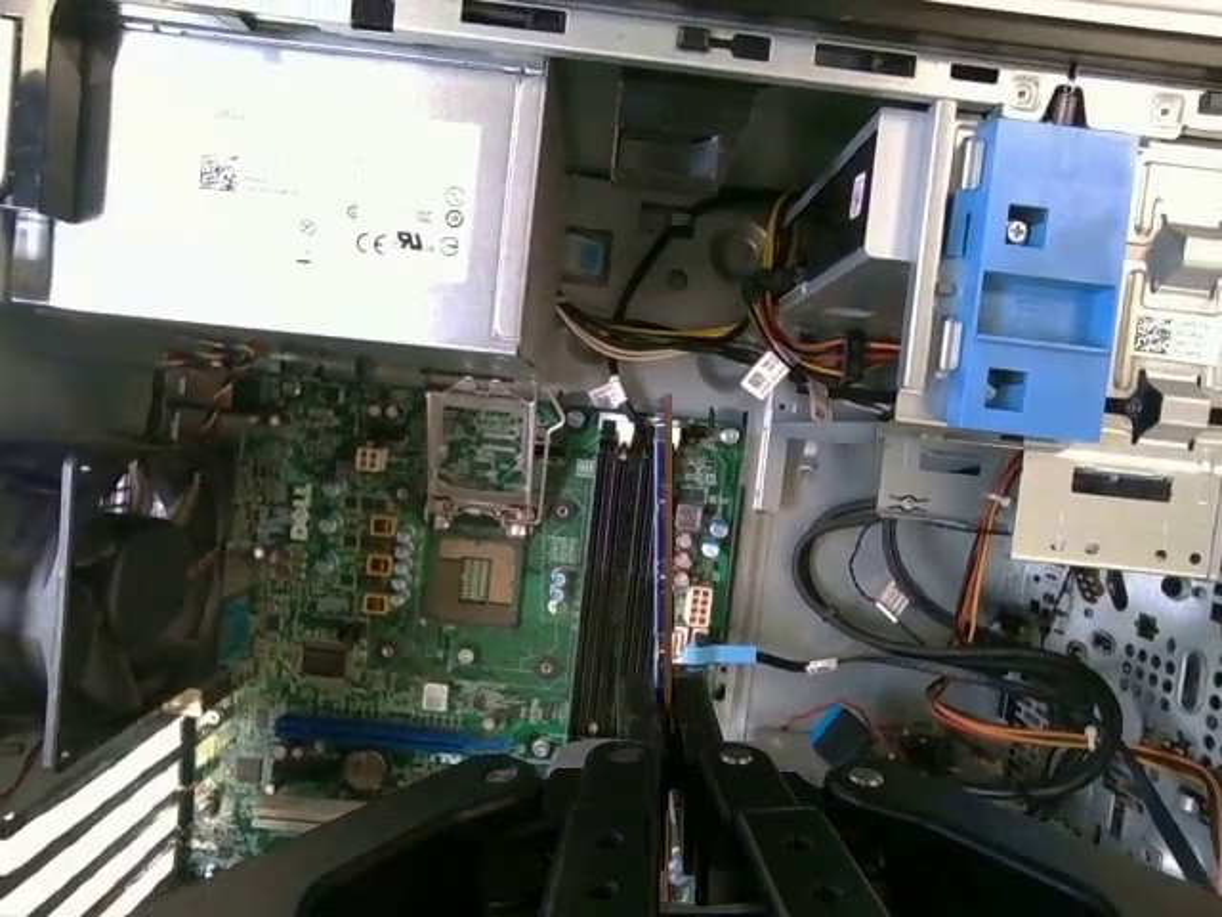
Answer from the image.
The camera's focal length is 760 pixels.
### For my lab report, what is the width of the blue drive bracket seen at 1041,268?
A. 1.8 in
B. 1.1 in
A

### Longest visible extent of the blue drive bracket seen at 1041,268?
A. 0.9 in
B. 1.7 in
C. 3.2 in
C

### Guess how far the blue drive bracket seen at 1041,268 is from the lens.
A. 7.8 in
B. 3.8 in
A

